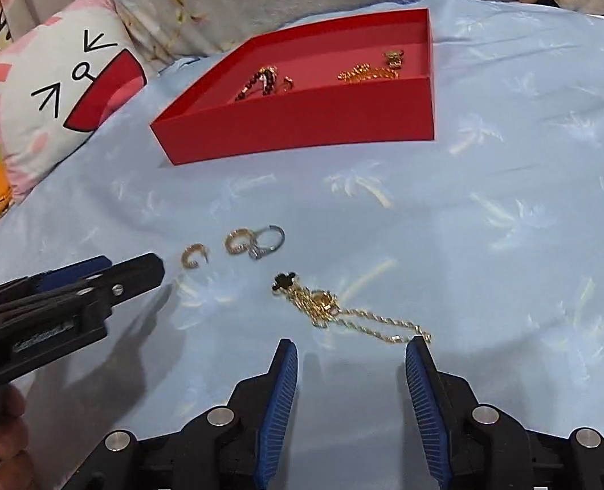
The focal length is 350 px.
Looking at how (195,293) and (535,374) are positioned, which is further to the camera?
(195,293)

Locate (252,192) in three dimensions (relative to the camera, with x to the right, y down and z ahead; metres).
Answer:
(-0.035, -0.037, 0.245)

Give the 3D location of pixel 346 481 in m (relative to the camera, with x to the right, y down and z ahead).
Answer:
(0.013, 0.084, 0.104)

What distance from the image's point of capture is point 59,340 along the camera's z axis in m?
0.10

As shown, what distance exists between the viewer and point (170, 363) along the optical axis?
0.541ft

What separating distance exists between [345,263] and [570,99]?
25.4 centimetres

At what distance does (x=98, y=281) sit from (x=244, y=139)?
173 millimetres

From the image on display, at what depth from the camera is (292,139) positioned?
262 millimetres

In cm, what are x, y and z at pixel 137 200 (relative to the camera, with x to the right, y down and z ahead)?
(-15.4, -4.2, 30.0)

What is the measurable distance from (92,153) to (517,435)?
59.4 cm

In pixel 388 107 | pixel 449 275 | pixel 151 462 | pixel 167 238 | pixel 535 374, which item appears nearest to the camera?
pixel 151 462

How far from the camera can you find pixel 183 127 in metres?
0.28

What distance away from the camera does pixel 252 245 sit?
20.6 cm

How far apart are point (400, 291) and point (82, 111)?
63.6cm

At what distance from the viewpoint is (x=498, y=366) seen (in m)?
0.11

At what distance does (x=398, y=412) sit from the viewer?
11.6cm

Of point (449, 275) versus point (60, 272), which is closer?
point (449, 275)

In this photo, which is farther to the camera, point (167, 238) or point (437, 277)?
point (167, 238)

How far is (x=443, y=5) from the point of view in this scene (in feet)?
1.24

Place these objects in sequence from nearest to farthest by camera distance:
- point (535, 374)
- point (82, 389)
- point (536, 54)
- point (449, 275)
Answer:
point (535, 374) → point (449, 275) → point (82, 389) → point (536, 54)

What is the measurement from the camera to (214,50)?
61.6 centimetres

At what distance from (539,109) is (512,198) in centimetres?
12.6
